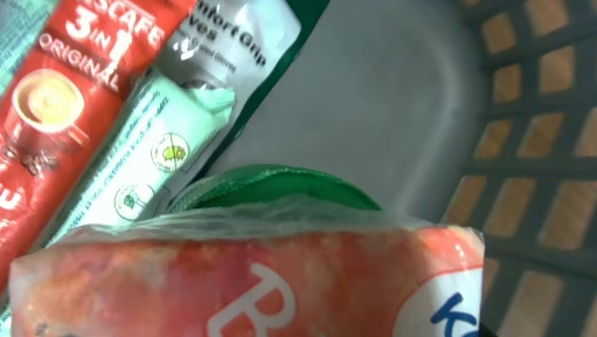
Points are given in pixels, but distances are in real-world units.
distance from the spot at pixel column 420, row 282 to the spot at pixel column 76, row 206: 10.1 cm
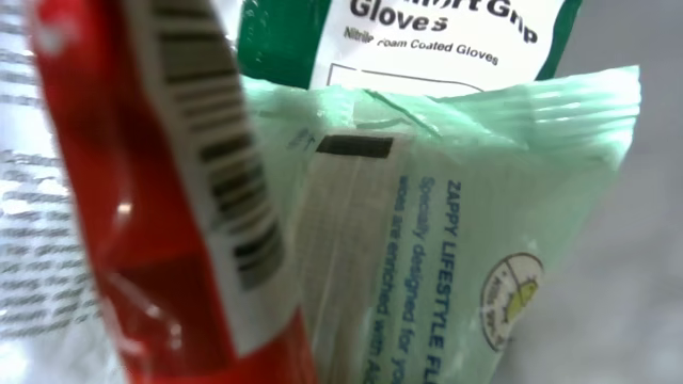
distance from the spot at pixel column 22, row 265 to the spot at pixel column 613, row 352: 16.1 cm
